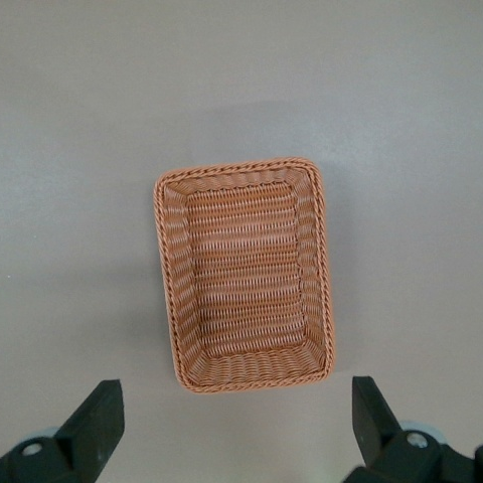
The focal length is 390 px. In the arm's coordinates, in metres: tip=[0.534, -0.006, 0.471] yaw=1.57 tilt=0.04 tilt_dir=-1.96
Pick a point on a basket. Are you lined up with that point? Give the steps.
Basket: pixel (237, 169)
Going straight down, the gripper lands at: (264, 250)
Error right in the picture ~ -0.035 m
Error up in the picture ~ 0.124 m
Picture right, in the arm's axes = (cos(yaw), sin(yaw)) = (cos(1.57), sin(1.57)) = (0.001, 1.000)
Picture up, in the arm's axes = (-sin(yaw), cos(yaw)) = (-1.000, 0.001)
Move = error right * picture right + error up * picture up = -0.035 * (0.001, 1.000) + 0.124 * (-1.000, 0.001) = (-0.124, -0.035) m
New position = tip + move = (0.534, -0.006) + (-0.124, -0.035) = (0.410, -0.041) m
Distance to move = sqrt((-0.124)**2 + (-0.035)**2) = 0.129 m
Lined up (within 0.02 m)? 0.129 >= 0.02, so no
